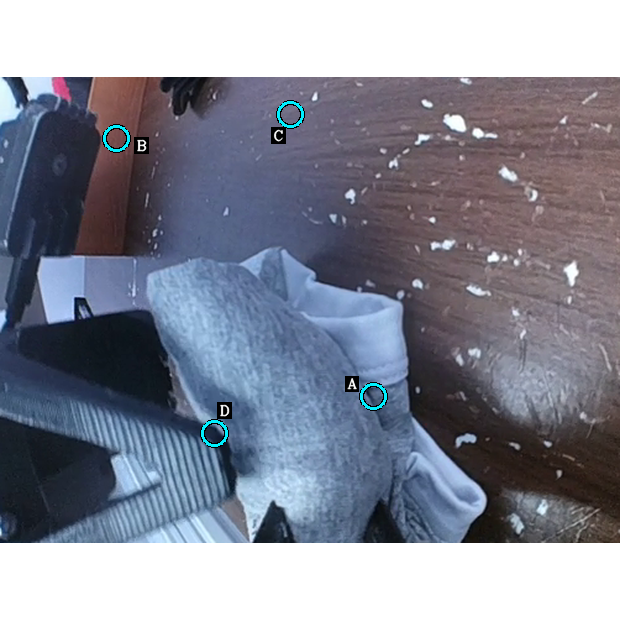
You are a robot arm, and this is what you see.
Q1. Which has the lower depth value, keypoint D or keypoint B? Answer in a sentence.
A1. Keypoint D is closer to the camera.

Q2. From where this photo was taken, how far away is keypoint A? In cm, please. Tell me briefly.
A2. Depth: 10.4 centimeters.

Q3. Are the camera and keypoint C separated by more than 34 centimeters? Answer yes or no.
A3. No

